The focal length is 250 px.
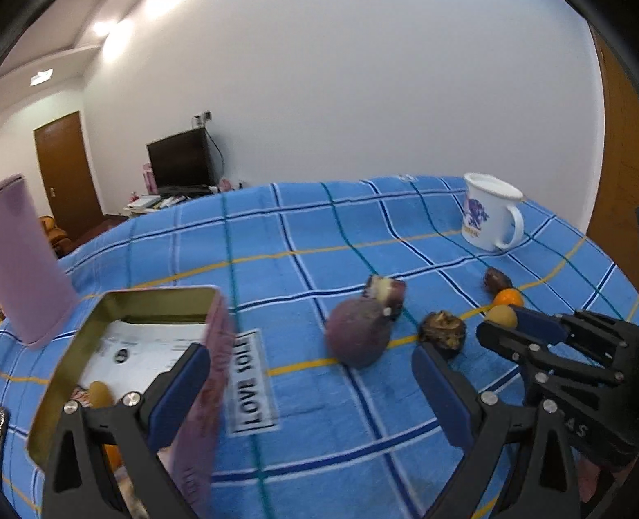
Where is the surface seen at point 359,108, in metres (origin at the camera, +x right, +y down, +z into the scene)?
(0.208, -0.777, 1.100)

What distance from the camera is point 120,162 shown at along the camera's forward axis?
2111 mm

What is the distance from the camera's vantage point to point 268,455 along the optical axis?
4.65 inches

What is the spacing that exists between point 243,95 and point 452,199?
145.6 cm

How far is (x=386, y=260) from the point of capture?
297 millimetres

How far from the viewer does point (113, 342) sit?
0.182 meters

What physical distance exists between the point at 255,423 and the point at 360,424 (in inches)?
2.77

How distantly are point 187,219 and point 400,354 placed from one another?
1.059 feet

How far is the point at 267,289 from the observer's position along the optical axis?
0.836 feet

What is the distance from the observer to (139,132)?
5.771ft

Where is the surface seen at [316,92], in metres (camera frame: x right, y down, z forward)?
(-0.009, -0.905, 1.129)

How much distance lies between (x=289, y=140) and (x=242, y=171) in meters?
0.430

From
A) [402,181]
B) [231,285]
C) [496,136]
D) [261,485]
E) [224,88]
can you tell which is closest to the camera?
[261,485]

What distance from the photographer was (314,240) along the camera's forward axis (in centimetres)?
33.3

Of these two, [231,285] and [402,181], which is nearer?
[231,285]

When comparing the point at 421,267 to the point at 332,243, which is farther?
the point at 332,243

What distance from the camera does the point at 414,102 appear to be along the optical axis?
3.192 ft

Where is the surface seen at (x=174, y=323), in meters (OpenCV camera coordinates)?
(-0.143, 0.062, 0.212)

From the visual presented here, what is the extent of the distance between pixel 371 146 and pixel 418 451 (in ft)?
4.275

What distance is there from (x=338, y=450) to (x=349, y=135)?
1.336 meters

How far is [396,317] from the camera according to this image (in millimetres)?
212

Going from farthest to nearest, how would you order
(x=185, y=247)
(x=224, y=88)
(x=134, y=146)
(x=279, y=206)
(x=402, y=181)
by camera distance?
(x=134, y=146)
(x=224, y=88)
(x=402, y=181)
(x=279, y=206)
(x=185, y=247)

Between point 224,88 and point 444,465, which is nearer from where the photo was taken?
point 444,465
